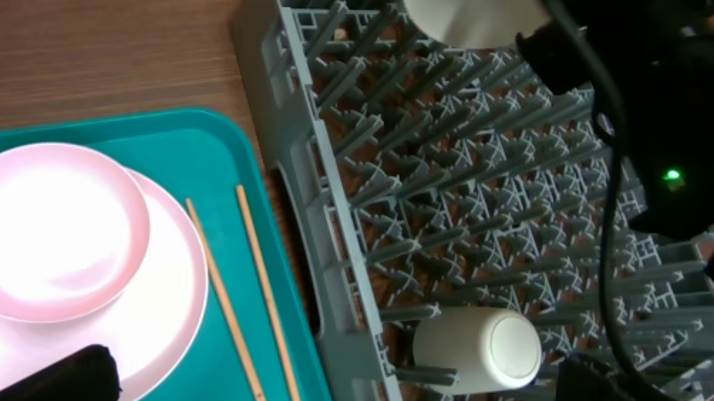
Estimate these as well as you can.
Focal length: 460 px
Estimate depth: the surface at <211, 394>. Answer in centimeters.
35.1
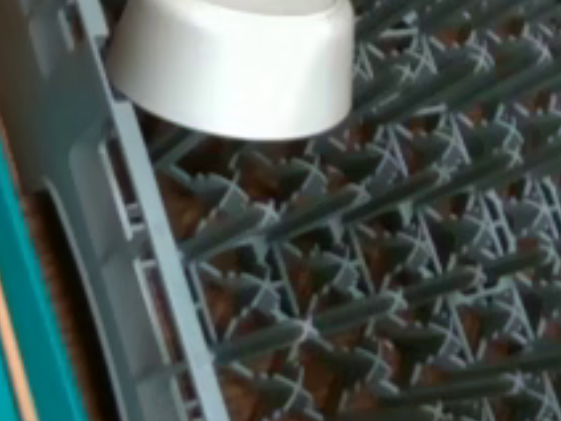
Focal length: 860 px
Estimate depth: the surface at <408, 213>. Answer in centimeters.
51.7
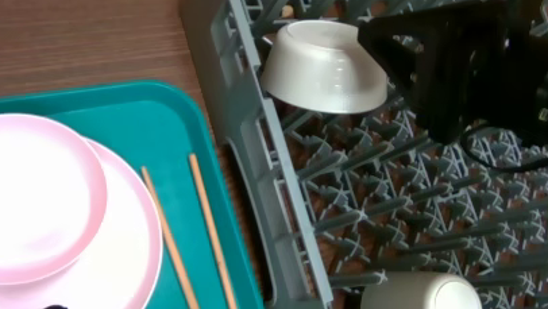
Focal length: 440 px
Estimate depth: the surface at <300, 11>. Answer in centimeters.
49.3
